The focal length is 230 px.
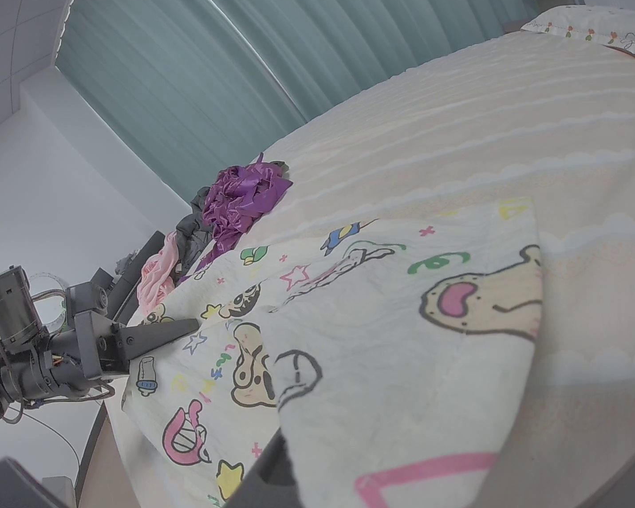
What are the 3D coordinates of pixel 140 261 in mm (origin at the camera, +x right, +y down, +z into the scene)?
(-1670, 35, 1844)

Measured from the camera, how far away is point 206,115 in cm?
150.6

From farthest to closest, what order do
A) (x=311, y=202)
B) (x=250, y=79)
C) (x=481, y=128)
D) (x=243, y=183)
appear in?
(x=250, y=79) > (x=243, y=183) > (x=311, y=202) > (x=481, y=128)

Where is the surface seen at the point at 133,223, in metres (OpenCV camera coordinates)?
(-1.837, -0.343, 1.935)

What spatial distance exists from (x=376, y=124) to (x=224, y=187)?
35.2 centimetres

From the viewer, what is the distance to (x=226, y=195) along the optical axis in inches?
19.16

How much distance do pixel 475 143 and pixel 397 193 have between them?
105 millimetres

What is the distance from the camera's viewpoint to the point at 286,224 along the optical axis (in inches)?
13.13

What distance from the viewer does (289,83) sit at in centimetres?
125.4

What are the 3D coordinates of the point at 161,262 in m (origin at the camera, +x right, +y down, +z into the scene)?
(-0.390, 0.014, 0.508)

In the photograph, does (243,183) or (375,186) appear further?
(243,183)

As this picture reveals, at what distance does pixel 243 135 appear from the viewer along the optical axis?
5.199 ft

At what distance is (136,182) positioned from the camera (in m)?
1.891

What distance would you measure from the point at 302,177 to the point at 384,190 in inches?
10.27

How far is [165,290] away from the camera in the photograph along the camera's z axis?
468 millimetres

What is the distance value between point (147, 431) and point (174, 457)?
0.133 ft

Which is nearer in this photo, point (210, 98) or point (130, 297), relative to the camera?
point (210, 98)

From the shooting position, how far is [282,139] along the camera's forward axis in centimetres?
125.0

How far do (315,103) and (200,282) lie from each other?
1480 mm

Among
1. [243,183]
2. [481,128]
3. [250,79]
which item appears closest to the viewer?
[481,128]

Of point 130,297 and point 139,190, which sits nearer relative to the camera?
point 130,297

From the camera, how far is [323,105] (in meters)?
1.319

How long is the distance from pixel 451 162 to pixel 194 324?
0.289 meters
